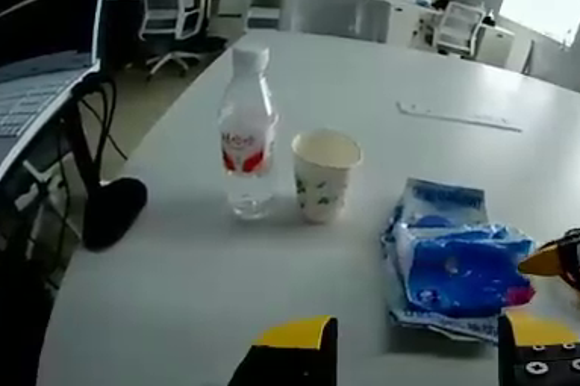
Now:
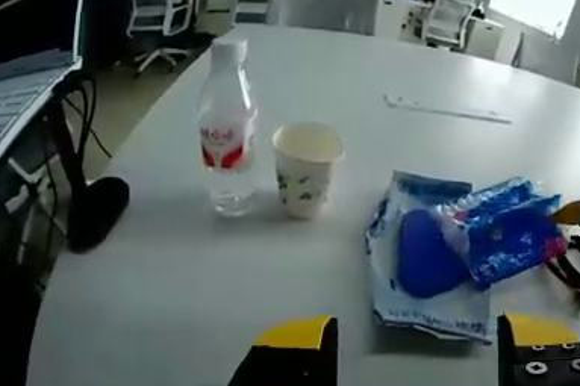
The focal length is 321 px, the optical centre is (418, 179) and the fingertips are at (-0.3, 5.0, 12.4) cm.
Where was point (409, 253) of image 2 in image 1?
[424, 257]
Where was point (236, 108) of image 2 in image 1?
[258, 114]
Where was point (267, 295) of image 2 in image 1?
[284, 296]
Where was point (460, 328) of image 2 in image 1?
[472, 329]
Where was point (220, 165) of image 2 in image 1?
[240, 169]
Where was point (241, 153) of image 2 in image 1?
[261, 158]
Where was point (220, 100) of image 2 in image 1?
[241, 106]
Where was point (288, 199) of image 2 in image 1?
[306, 203]
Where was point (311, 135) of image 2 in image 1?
[329, 141]
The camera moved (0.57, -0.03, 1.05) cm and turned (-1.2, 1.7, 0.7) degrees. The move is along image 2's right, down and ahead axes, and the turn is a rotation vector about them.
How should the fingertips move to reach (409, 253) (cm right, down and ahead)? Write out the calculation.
Same point in image 1: (424, 257)
Lens distortion: small
Corrected for the turn = (424, 257) rotated by (1.2, -1.7, -0.7) degrees = (415, 250)
Disparity in x = 415 - 409 = 6 px, too small to triangulate
Estimated depth ≈ 30.7 cm
Right of the camera = (x - centre x) · depth / focal length = (409 - 418) · 30.7 / 321 = -0.9 cm
Down from the camera = (y - centre y) · depth / focal length = (253 - 179) · 30.7 / 321 = 7.1 cm
Offset = (right, down, depth) - fingertips = (-0.9, 7.1, 30.7) - (-0.3, 5.0, 12.4) = (-0.6, 2.1, 18.3) cm
Is that point where the fingertips would close? no
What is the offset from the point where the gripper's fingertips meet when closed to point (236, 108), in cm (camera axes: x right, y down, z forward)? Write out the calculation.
Same point in image 1: (258, 114)
Lens distortion: too large to triangulate
Estimated depth ≈ 23.1 cm
Right of the camera ≈ -15.1 cm
Down from the camera ≈ -5.9 cm
Offset = (right, down, depth) - fingertips = (-15.1, -5.9, 23.1) - (-0.3, 5.0, 12.4) = (-14.8, -10.9, 10.7) cm
Is that point where the fingertips would close? no
